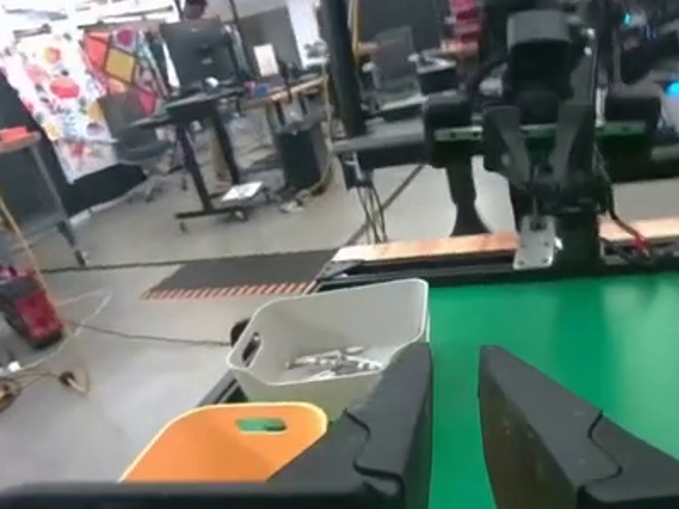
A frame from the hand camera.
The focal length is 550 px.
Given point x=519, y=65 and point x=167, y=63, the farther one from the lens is point x=167, y=63.
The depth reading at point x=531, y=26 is 41.4 centimetres.
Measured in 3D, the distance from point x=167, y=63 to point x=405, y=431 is 451.0 centimetres.
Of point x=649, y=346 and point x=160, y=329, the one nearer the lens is point x=649, y=346.
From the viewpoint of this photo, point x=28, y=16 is 521.9 centimetres away.
